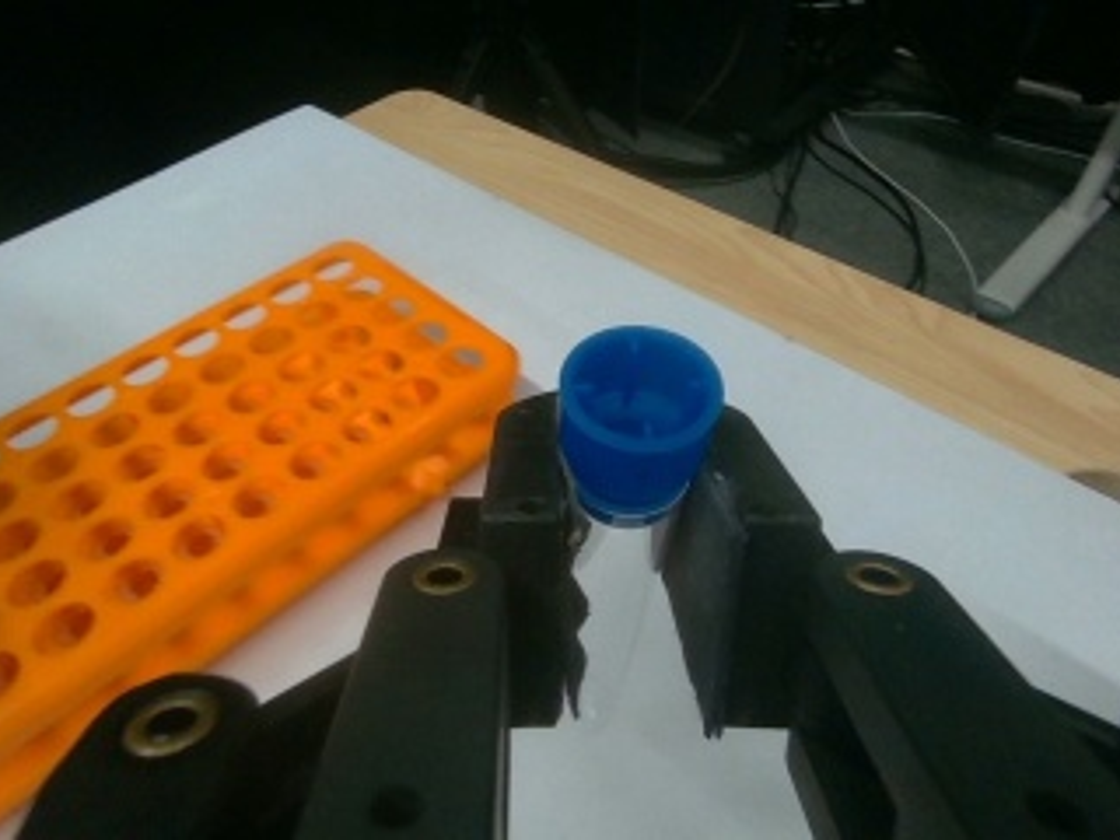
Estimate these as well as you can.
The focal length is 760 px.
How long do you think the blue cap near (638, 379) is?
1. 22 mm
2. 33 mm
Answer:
1
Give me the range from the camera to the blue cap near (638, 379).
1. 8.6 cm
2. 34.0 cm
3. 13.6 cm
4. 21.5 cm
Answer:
1
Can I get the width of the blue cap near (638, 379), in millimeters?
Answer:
16 mm
